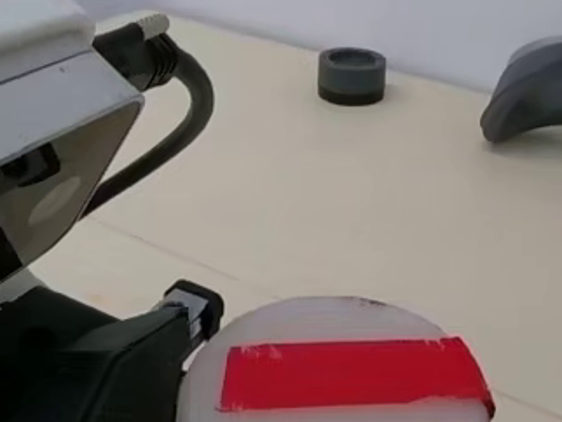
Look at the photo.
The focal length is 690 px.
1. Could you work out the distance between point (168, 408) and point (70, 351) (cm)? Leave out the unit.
1.3
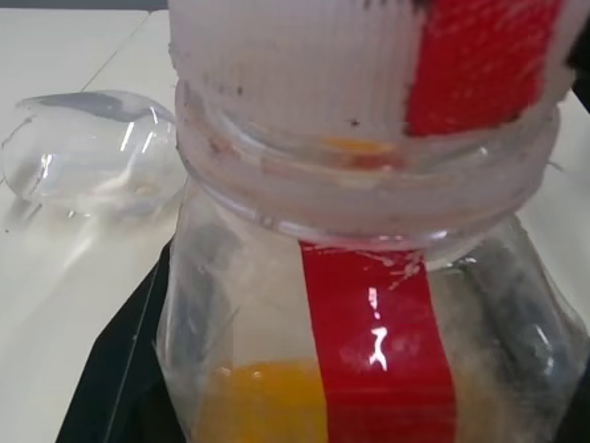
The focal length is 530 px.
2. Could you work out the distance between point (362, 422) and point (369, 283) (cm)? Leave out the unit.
1.5
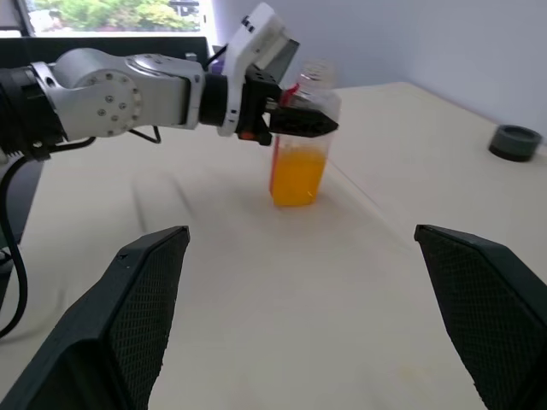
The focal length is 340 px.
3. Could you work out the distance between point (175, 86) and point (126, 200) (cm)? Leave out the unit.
17.0
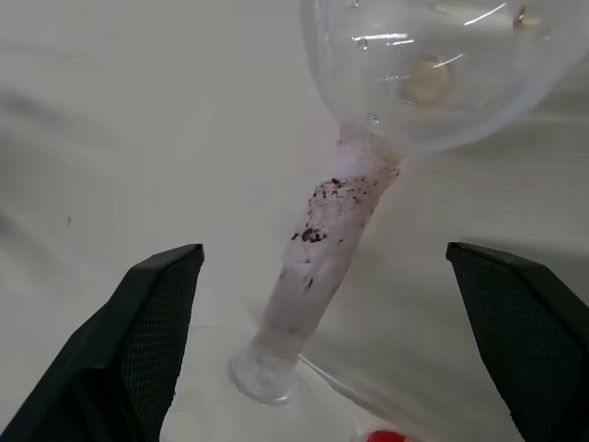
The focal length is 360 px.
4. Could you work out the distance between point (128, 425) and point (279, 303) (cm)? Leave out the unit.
4.9
